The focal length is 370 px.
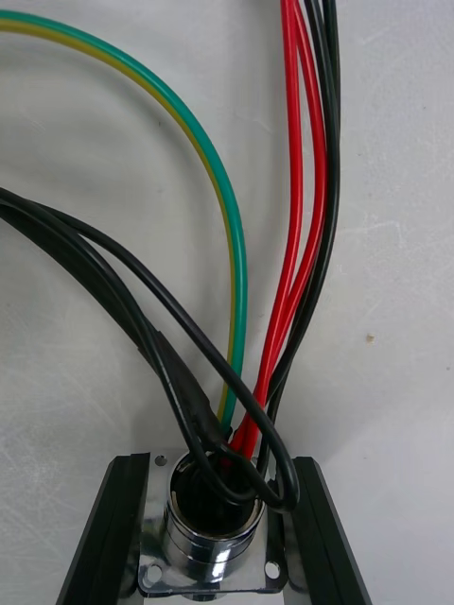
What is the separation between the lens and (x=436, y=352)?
0.325ft

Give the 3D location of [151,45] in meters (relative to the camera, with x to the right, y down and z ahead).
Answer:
(-0.015, -0.054, 0.078)

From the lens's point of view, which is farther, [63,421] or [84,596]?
[63,421]

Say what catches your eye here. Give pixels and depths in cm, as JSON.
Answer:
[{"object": "socket", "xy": [213, 543], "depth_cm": 8.3}]

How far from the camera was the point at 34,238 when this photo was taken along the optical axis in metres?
0.08

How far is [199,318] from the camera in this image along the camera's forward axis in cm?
9.4

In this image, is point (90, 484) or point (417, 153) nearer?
point (417, 153)

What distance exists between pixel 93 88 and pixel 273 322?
6.5cm

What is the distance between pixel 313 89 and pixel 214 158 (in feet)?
0.08

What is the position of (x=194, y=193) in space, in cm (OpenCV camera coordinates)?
(-0.7, -2.5, 8.6)

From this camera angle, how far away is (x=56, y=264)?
3.50 inches

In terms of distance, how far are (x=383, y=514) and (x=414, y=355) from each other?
2.09 inches

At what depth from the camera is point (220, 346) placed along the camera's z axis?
9.6cm

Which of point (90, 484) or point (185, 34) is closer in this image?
point (185, 34)

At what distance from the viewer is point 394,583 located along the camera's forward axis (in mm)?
121

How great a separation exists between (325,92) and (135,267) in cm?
5.4

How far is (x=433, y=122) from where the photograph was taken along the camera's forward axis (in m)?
0.08

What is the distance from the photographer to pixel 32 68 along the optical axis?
78 mm
